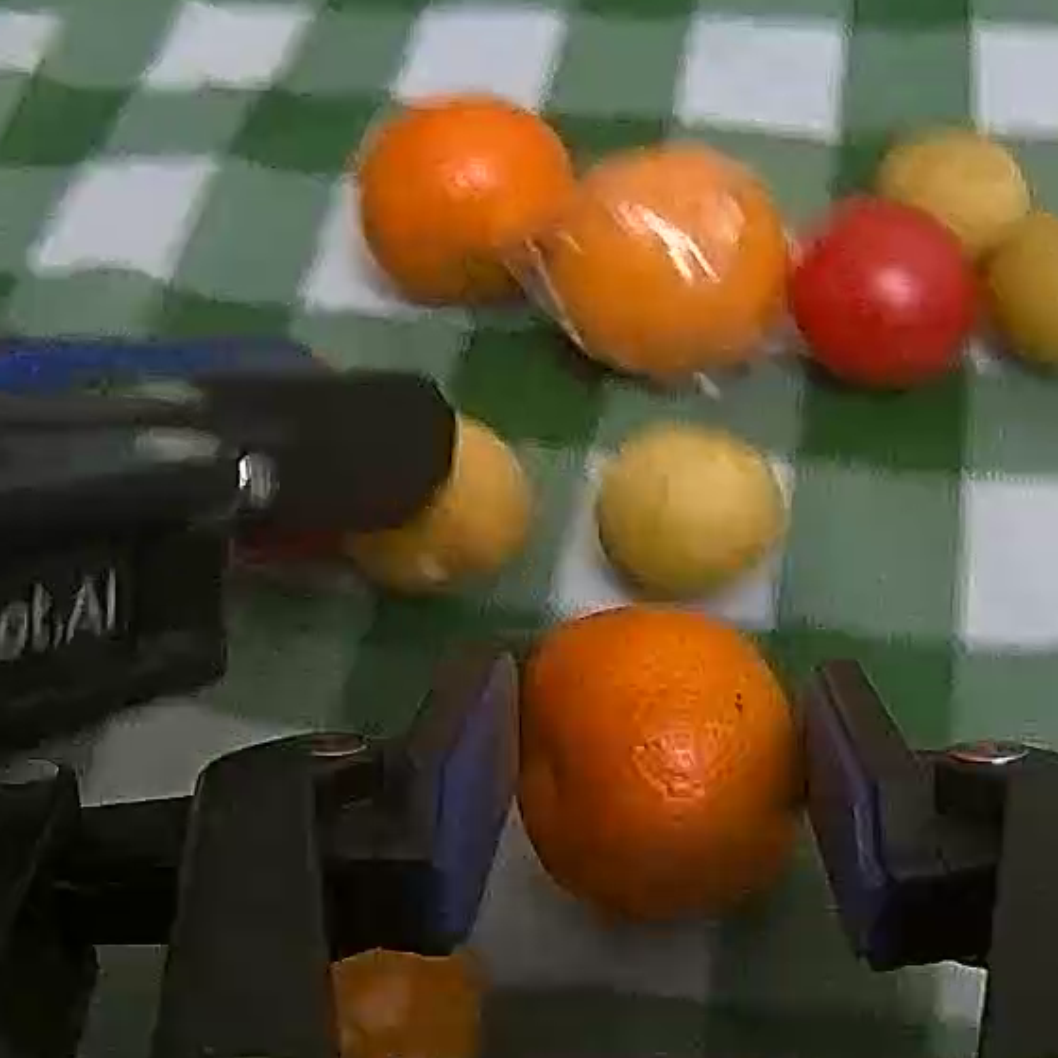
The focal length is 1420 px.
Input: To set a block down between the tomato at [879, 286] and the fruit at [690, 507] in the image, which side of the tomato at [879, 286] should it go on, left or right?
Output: Left
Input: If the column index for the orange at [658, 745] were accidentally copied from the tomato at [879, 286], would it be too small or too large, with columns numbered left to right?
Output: Too large
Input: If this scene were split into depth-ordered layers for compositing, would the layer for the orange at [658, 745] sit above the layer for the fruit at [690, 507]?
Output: Yes
